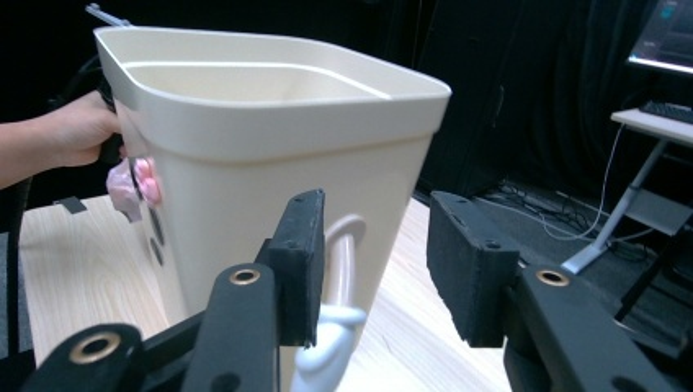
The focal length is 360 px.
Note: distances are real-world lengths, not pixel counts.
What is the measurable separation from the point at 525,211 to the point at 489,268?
7.709 ft

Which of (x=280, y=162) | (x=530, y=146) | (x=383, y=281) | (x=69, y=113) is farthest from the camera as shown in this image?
(x=530, y=146)

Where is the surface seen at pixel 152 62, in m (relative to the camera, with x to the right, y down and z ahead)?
(-0.130, -0.089, 0.238)

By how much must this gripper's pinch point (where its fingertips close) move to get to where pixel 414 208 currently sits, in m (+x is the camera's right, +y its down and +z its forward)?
(0.124, 0.018, 0.576)

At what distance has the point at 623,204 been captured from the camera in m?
1.706

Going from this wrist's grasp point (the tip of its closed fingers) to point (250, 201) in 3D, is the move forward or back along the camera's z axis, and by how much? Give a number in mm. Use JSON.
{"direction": "forward", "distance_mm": 43}

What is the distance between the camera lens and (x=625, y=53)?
70.44 inches

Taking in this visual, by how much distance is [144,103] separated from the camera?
0.133 meters

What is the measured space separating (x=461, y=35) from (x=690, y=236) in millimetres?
1158

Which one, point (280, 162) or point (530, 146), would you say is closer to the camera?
point (280, 162)

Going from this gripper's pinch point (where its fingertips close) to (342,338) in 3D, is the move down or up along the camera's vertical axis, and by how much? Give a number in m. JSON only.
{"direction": "down", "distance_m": 0.058}

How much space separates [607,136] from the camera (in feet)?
6.371

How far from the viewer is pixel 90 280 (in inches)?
16.48

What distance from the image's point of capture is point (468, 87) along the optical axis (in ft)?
5.569

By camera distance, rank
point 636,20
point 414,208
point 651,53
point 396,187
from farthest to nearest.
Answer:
point 636,20 > point 651,53 > point 414,208 > point 396,187

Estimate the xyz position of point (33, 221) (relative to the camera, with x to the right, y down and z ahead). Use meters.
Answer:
(-0.435, 0.036, 0.491)

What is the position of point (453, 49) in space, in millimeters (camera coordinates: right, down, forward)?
(506, -684, 1660)

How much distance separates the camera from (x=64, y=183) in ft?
3.887

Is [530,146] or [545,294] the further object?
[530,146]

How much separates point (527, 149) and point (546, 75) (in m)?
0.459

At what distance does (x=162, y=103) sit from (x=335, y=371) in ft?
0.432

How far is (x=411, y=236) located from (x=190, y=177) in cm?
49.9

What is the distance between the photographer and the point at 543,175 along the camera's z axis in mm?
2244

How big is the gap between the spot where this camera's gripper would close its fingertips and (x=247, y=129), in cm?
5.6

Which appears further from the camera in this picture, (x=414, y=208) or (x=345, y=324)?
(x=414, y=208)

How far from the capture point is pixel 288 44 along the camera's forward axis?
0.957 feet

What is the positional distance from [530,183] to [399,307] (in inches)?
85.96
